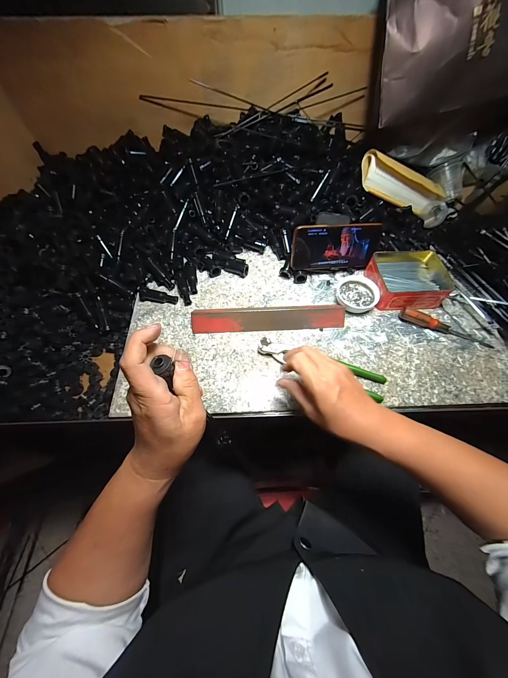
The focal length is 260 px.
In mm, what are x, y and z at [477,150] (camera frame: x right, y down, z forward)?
(483, -407, 559)

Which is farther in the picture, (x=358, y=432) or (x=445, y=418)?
(x=445, y=418)

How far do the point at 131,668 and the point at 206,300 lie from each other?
0.425 m

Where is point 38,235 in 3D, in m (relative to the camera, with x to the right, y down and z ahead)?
(-0.380, -0.182, 0.456)

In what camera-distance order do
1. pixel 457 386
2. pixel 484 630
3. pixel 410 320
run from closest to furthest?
pixel 484 630, pixel 457 386, pixel 410 320

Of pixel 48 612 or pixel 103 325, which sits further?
pixel 103 325

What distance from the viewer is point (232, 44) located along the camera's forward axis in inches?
18.83

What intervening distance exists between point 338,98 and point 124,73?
0.431m

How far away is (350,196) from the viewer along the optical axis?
51.1 centimetres

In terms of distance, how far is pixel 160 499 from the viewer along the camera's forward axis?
9.41 inches

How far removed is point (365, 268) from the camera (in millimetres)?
515

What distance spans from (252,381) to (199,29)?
63.0 cm

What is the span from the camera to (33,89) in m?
0.519

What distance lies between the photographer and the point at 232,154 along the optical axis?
1.739 feet

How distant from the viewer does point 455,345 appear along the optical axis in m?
0.439

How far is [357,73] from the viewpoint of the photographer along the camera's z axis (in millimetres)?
515

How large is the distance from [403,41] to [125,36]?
0.482 meters

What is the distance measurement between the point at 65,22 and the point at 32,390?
25.06 inches

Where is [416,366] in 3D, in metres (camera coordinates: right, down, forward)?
(0.262, 0.044, 0.418)

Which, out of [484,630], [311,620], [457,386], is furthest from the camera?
[457,386]

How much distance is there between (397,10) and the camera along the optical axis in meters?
0.406

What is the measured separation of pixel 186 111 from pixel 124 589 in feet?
2.559

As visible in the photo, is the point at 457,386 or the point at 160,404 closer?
the point at 160,404
